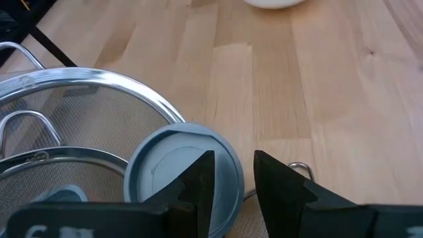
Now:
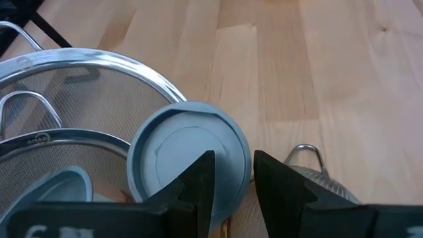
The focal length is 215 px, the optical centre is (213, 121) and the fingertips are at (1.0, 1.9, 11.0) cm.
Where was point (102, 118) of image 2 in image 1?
[100, 136]
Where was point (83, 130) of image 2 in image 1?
[82, 148]
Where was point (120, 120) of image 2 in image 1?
[118, 138]
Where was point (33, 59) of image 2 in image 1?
[35, 77]
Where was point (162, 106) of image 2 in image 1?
[160, 125]
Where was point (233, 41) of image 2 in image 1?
[229, 60]
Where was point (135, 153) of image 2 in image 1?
[132, 171]
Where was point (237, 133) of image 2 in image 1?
[230, 153]
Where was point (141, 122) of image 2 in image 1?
[140, 141]
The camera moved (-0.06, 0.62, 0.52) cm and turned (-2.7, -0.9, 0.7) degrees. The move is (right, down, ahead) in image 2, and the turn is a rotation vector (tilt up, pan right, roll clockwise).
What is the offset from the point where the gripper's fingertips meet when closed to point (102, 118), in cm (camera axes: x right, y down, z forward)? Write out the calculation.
Same point in image 1: (100, 136)
Lens distortion: small
With the camera's turn undone = (100, 136) rotated by (2.7, 0.9, -0.7) degrees = (105, 127)
Shift in y = 127 - 118 = 9 px, too small to triangulate
Estimated depth ≈ 15.2 cm
Right of the camera = (x - centre x) × depth / focal length = (102 - 213) × 15.2 / 215 = -7.8 cm
Down from the camera = (y - centre y) × depth / focal length = (118 - 121) × 15.2 / 215 = -0.2 cm
Offset = (right, down, depth) - fingertips = (-7.8, -0.2, 15.2) - (1.0, 1.9, 11.0) = (-8.8, -2.1, 4.2) cm
Between the fingers? no
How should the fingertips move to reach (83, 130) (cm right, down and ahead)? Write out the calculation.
Same point in image 1: (82, 148)
Lens distortion: small
With the camera's turn undone = (82, 148) rotated by (2.7, 0.9, -0.7) degrees = (87, 139)
Shift in y = 139 - 130 = 9 px, too small to triangulate
Estimated depth ≈ 13.2 cm
Right of the camera = (x - centre x) × depth / focal length = (83 - 213) × 13.2 / 215 = -8.0 cm
Down from the camera = (y - centre y) × depth / focal length = (130 - 121) × 13.2 / 215 = 0.6 cm
Offset = (right, down, depth) - fingertips = (-8.0, 0.6, 13.2) - (1.0, 1.9, 11.0) = (-9.0, -1.3, 2.2) cm
Between the fingers? no
